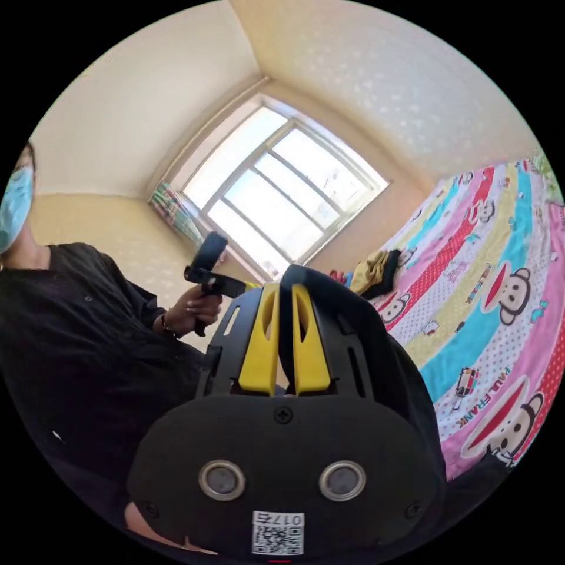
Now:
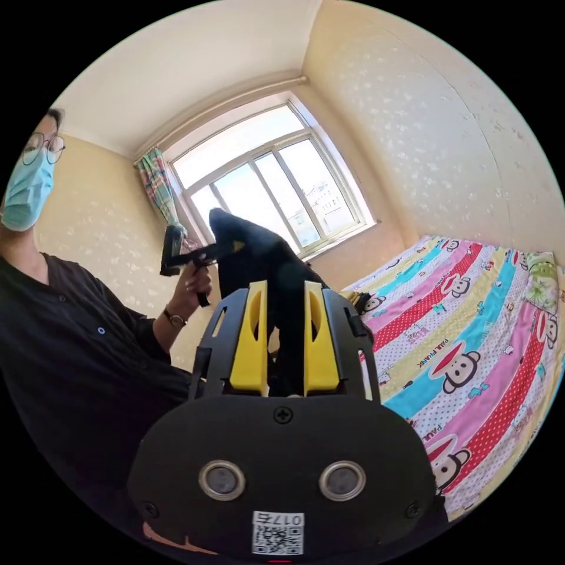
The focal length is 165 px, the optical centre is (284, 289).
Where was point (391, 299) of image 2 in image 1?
[422, 246]
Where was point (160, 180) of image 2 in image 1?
[176, 207]
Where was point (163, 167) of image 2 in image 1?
[174, 196]
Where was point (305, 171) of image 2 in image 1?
[303, 158]
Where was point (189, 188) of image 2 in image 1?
[204, 207]
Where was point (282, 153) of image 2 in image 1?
[276, 149]
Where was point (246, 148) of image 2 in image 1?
[243, 156]
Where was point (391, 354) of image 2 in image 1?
[433, 299]
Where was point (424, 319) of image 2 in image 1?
[460, 254]
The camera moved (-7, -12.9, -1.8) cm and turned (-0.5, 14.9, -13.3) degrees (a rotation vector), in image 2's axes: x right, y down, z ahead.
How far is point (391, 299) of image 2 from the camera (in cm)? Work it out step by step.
Same point in image 1: (422, 246)
Lens distortion: too large to triangulate
Depth by eye ≈ 82.7 cm
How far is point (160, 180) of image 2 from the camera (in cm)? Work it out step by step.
Same point in image 1: (176, 207)
Lens distortion: too large to triangulate
Depth by eye ≈ 117.4 cm
